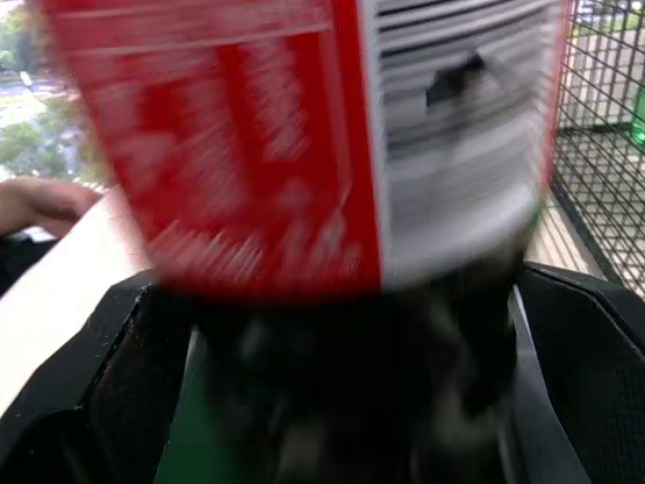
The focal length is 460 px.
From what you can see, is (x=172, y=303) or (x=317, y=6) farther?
(x=172, y=303)

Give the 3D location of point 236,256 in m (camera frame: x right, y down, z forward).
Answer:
(-0.011, 0.002, 0.061)

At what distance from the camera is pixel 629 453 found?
0.062 meters

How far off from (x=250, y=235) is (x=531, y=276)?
0.056m

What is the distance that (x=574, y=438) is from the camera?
0.073 m

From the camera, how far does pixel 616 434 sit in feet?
0.213

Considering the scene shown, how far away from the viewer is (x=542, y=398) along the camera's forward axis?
0.091 metres

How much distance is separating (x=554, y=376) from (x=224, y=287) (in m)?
0.059

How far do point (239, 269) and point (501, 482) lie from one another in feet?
0.192

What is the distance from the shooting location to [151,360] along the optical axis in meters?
0.072

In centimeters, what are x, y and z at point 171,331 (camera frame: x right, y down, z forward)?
(-2.6, 1.5, 7.9)

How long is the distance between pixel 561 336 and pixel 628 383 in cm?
1.5

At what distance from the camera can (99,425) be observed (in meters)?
0.059

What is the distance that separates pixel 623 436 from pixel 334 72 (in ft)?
0.206

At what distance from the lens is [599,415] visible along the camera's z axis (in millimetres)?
68

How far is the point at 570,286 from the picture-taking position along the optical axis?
0.248ft

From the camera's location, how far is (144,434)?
0.226 ft

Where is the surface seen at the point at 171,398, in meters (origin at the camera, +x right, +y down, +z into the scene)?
(-0.026, 0.027, 0.078)

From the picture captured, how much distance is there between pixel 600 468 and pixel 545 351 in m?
0.020

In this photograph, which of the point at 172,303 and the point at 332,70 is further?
the point at 172,303
